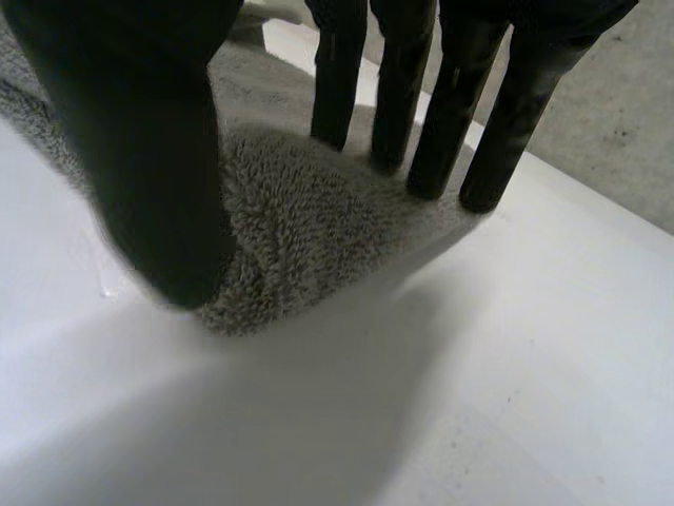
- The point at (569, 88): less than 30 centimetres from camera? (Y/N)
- N
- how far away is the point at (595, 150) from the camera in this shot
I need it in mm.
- 561 millimetres.
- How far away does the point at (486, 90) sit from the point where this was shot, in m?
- Roughly 0.622 metres from the viewpoint.
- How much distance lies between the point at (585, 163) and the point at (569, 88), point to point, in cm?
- I'd say 10.6 centimetres.
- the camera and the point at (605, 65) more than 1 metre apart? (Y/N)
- N
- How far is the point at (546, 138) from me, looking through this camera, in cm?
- The camera is 59.4 centimetres from the point at (546, 138).
